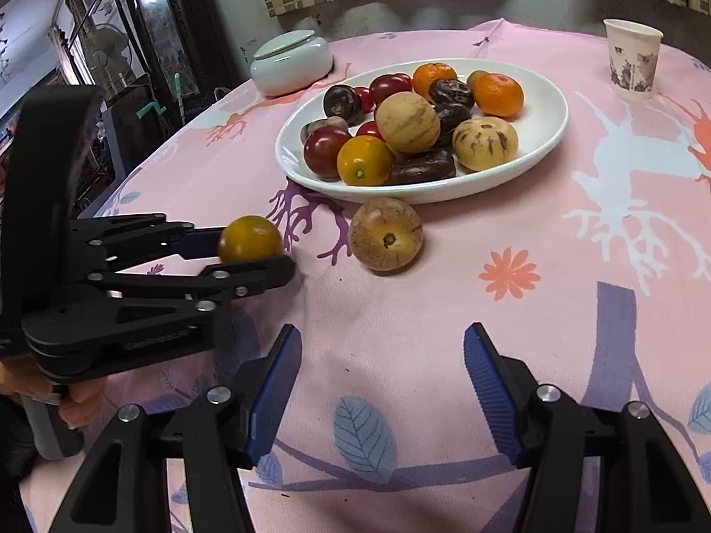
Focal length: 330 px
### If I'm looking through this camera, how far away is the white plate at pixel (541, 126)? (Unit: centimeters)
I'd estimate 23.6 cm.

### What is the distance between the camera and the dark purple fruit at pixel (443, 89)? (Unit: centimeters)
That's 26.7 cm.

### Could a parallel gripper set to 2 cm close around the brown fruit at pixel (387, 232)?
Nope.

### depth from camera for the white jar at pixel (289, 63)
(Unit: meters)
Estimated at 0.427 m.

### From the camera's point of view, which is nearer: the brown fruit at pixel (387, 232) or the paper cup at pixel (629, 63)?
The brown fruit, by the look of it.

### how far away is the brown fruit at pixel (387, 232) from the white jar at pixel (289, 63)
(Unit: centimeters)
Estimated: 39.8 cm.

